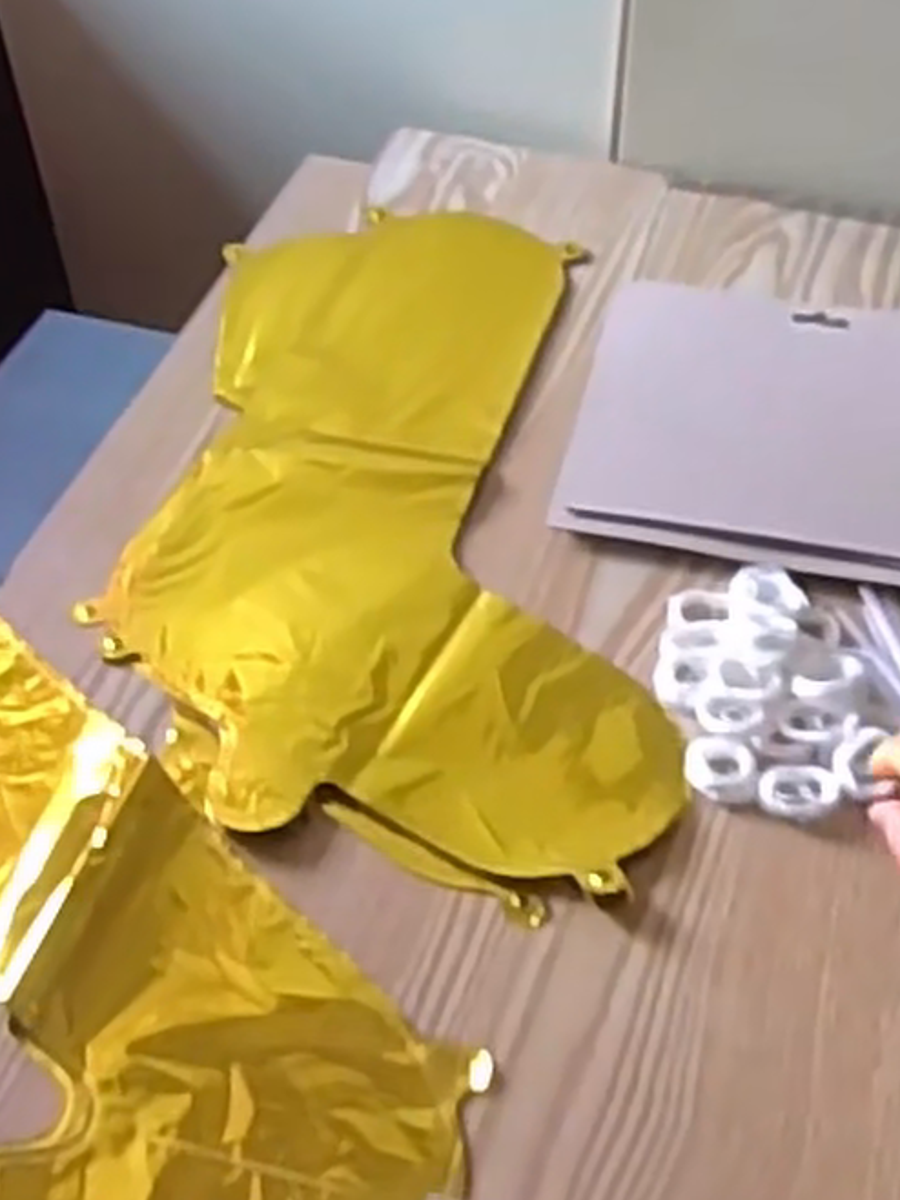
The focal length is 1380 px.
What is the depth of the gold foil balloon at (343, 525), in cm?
63.9
